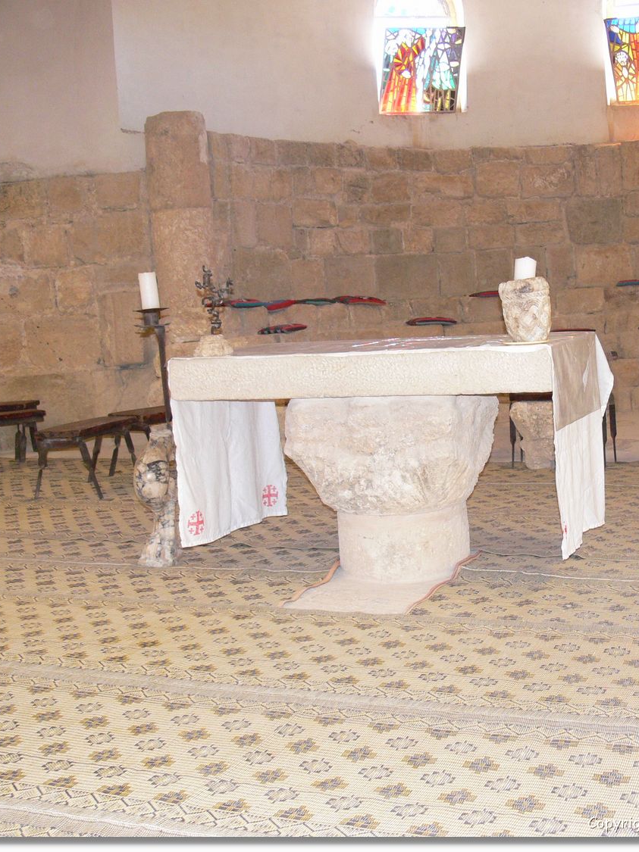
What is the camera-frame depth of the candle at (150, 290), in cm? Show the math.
Opposite edges: (147, 271), (151, 309)
Real size across the line of sight ≈ 18.3 cm
Apparent size = √((151 - 147)² + (309 - 271)²) = 38 px
Focal length ≈ 1140 px
Distance from the camera = focal length × real size / apparent size = 1140 × 18.3 / 38 = 549.0 cm
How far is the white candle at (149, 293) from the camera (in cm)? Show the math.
Opposite edges: (146, 271), (150, 309)
Real size across the line of sight ≈ 18.3 cm
Apparent size = √((150 - 146)² + (309 - 271)²) = 38 px
Distance from the camera = focal length × real size / apparent size = 1140 × 18.3 / 38 = 549.0 cm
